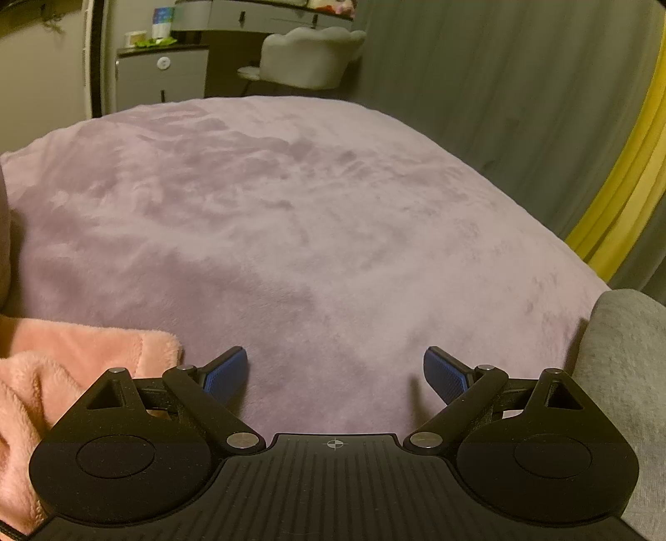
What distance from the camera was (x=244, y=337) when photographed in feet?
0.578

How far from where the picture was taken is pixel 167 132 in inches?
13.31

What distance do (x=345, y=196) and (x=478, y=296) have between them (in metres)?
0.164

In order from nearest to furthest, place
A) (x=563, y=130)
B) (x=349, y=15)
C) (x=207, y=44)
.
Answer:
(x=563, y=130) < (x=207, y=44) < (x=349, y=15)

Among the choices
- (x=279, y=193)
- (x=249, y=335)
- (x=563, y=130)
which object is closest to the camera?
(x=249, y=335)

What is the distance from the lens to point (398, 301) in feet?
0.747

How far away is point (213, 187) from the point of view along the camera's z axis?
278 mm

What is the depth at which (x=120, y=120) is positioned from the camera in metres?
0.342

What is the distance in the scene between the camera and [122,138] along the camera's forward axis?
0.302 metres

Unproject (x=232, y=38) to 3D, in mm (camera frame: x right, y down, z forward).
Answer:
(-467, -1114, 1102)

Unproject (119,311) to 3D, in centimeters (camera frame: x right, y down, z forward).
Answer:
(-13.3, 2.3, 16.1)

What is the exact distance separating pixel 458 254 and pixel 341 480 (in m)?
0.276

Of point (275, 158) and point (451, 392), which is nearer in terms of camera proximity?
point (451, 392)

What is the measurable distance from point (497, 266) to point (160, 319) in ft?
1.022

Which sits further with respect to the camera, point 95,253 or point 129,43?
point 129,43

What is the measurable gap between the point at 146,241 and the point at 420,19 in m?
1.605

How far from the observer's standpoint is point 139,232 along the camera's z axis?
0.672 ft

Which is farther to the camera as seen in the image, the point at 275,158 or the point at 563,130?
the point at 563,130

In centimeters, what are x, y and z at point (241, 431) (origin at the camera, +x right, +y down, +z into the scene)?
(-2.1, 3.7, 6.5)

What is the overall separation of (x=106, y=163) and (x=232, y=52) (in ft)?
4.325

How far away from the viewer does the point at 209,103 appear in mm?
447

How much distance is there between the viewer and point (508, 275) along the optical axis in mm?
292

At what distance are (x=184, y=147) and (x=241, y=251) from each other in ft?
0.649
